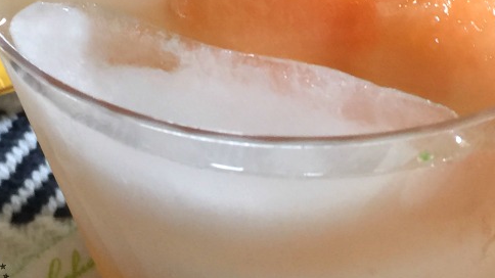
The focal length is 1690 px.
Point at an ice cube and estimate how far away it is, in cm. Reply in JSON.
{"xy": [208, 80], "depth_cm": 21.2}
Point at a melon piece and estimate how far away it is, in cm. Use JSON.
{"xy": [366, 7], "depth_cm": 22.1}
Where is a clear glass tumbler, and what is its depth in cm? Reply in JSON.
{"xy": [307, 214], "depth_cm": 20.5}
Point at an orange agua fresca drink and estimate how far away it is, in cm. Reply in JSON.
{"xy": [307, 84], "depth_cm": 21.0}
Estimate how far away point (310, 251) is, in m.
0.210
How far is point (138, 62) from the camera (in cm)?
21.8
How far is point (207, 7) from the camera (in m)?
0.225
